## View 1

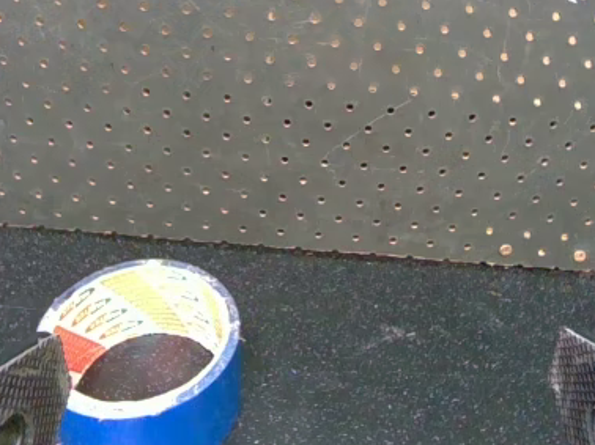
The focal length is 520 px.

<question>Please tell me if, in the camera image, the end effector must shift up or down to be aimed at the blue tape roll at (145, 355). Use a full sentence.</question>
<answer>Pointing the TCP at the blue tape roll at (145, 355) means moving it in the image down.</answer>
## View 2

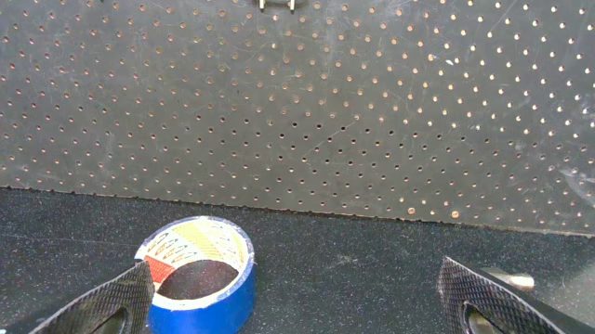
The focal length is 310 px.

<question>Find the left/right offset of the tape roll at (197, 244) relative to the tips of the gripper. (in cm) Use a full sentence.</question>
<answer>I need to move sideways to line up with the tape roll at (197, 244), and the move is 9.2 cm left.</answer>
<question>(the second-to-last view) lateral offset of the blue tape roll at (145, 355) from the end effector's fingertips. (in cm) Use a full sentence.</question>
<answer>The horizontal offset in the image from the tool tip to the blue tape roll at (145, 355) is 9.1 cm left.</answer>
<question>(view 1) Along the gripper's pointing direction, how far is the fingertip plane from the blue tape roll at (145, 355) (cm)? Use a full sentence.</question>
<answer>Depth-wise, along the approach, the blue tape roll at (145, 355) lies in front of the fingers by 12.4 cm.</answer>
